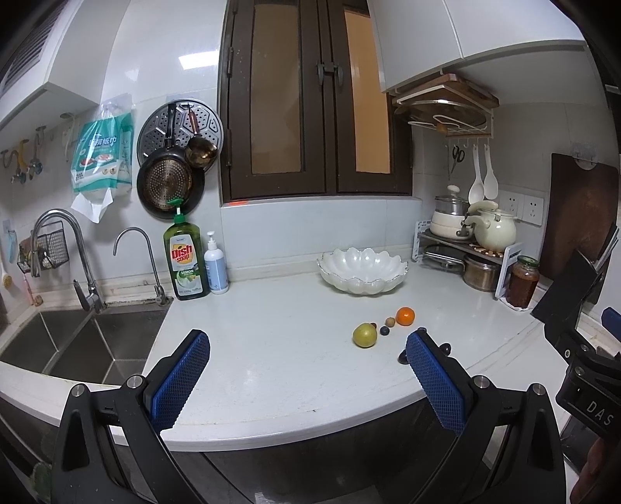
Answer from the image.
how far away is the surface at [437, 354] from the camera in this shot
8.6 cm.
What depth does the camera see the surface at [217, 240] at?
73.1 cm.
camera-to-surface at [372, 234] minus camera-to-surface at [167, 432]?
63.0 cm.
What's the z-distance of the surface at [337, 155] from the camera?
80.9 cm.
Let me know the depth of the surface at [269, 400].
33.0 cm.
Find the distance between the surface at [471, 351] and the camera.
39.1 cm.
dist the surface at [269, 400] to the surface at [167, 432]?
17.7 cm.
